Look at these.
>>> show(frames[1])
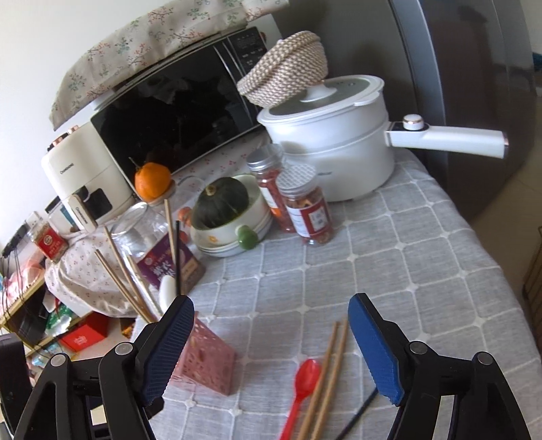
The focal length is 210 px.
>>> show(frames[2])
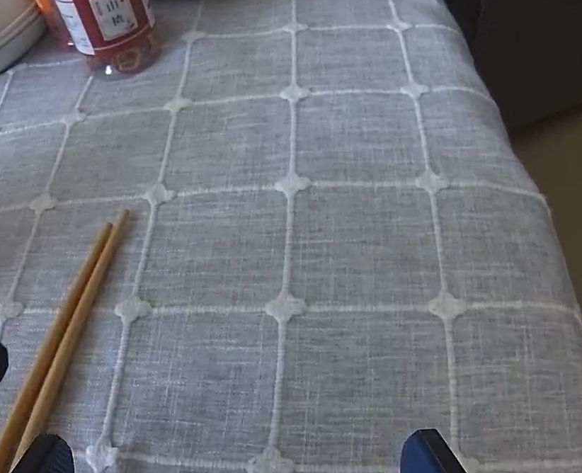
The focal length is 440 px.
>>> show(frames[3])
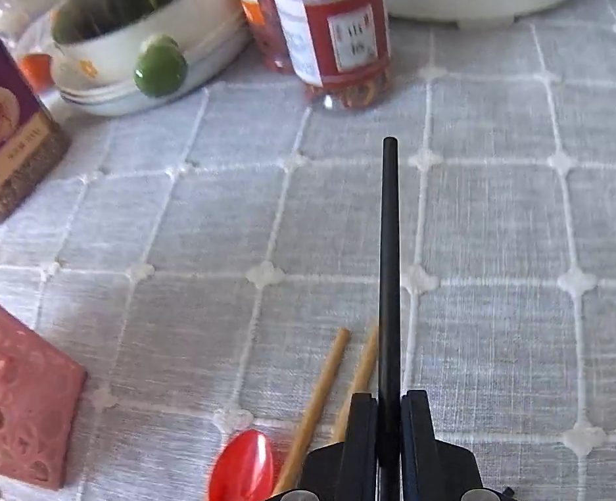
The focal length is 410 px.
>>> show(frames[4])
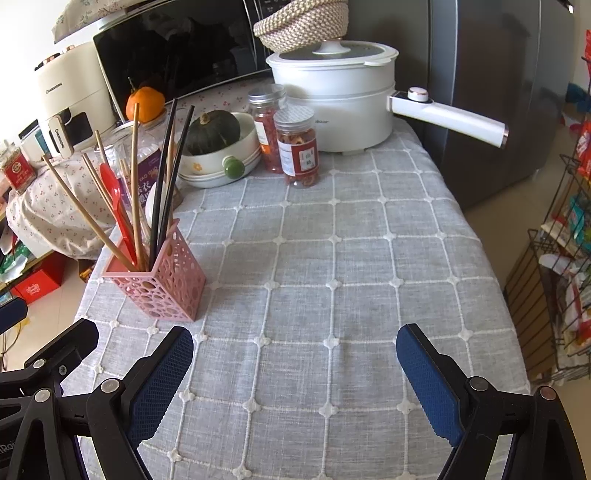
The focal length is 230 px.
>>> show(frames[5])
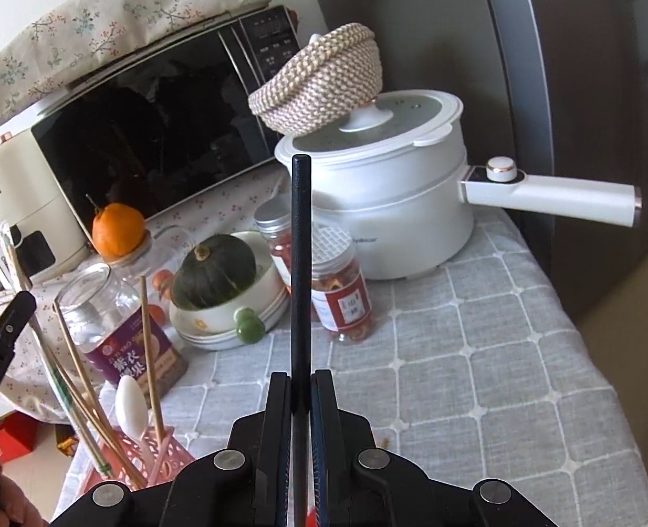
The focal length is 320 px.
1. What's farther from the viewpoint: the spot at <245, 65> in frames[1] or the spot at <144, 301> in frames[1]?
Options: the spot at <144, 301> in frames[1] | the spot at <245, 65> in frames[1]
the spot at <245, 65> in frames[1]
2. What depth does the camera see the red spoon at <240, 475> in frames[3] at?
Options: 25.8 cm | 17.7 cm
17.7 cm
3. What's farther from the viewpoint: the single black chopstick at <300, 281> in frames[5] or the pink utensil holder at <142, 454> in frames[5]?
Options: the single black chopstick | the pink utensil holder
the pink utensil holder
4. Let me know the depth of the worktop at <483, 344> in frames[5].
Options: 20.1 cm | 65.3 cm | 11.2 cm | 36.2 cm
36.2 cm
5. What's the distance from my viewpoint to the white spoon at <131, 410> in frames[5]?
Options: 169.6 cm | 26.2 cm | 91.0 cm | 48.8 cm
26.2 cm
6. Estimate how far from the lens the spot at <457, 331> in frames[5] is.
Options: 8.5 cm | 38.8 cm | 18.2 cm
38.8 cm
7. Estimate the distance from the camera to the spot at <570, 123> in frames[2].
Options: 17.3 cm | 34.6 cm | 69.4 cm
69.4 cm
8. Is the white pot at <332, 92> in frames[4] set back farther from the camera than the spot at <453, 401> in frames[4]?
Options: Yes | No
Yes
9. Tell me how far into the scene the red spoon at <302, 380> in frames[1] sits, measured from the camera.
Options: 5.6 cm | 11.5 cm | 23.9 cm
23.9 cm
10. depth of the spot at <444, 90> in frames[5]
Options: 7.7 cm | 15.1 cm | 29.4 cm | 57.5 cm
57.5 cm
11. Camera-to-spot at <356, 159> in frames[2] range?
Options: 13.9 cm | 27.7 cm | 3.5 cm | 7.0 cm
27.7 cm
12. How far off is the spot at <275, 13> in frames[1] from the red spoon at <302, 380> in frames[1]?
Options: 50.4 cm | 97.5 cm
97.5 cm
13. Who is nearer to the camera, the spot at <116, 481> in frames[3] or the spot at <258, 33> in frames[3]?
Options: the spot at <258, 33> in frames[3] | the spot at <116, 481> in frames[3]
the spot at <116, 481> in frames[3]
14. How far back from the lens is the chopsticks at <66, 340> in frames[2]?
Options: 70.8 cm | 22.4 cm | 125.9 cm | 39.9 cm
22.4 cm
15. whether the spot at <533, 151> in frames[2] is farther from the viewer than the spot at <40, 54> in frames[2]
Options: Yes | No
Yes
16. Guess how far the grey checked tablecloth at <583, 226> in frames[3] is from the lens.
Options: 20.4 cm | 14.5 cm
20.4 cm
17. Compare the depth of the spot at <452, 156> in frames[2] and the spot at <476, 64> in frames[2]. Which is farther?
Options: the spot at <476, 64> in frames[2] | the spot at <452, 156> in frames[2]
the spot at <476, 64> in frames[2]
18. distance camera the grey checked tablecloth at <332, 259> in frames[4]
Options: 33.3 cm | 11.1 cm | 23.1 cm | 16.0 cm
33.3 cm
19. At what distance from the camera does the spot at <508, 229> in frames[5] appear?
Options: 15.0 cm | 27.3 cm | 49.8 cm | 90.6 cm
49.8 cm
